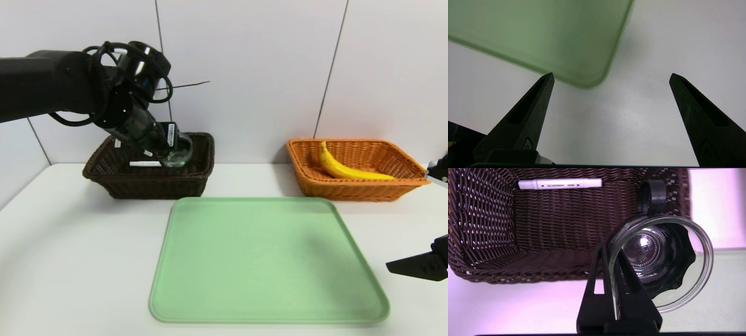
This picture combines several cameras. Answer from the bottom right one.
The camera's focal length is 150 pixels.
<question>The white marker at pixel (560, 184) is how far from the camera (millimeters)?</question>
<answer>270 millimeters</answer>
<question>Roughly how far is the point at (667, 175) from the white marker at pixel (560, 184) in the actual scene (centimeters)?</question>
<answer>17.8 centimeters</answer>
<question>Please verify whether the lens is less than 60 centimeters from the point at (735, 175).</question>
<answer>Yes</answer>
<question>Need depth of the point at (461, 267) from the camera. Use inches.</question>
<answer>7.1 inches</answer>
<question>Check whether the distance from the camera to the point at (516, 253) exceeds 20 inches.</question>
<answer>No</answer>
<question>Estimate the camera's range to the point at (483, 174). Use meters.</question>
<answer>0.220 meters</answer>
